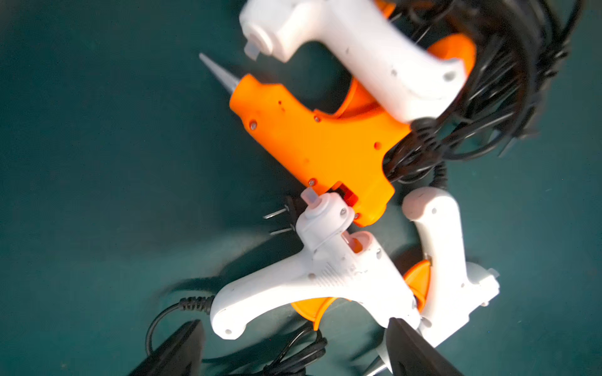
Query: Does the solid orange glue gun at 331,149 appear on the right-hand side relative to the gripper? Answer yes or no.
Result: Yes
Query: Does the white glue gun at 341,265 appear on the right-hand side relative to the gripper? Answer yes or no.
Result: Yes
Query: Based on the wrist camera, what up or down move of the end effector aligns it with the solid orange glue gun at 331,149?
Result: Up 61 mm
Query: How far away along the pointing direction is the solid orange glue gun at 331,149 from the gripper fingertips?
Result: ~48 mm
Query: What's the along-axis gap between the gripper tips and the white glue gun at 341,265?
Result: ~25 mm
